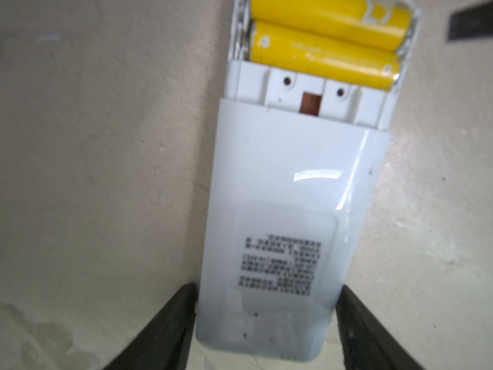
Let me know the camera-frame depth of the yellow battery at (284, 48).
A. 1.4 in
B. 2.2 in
B. 2.2 in
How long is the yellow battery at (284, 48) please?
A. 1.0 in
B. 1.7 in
B. 1.7 in
